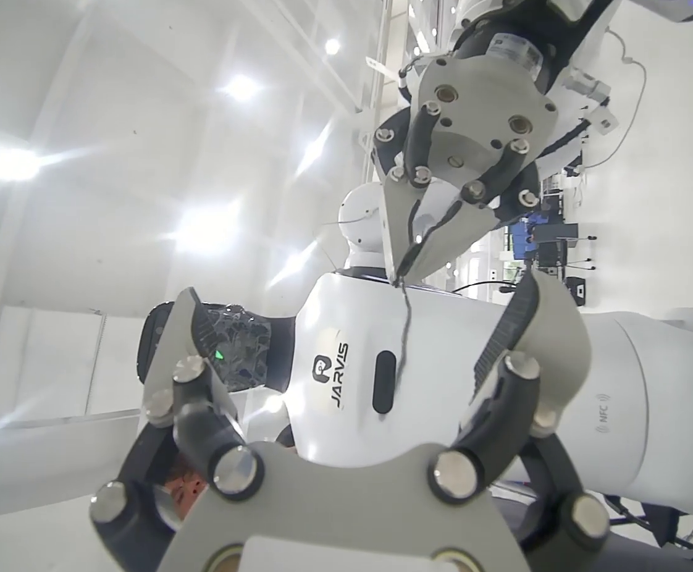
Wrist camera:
pixel (x=176, y=400) depth value	75 mm
pixel (x=520, y=348) depth from viewpoint	83 mm
far object pixel (x=516, y=311) vs pixel (x=437, y=327)	pixel (x=437, y=327)
pixel (x=592, y=468) depth value	299 mm
viewer distance to pixel (x=575, y=444)	298 mm
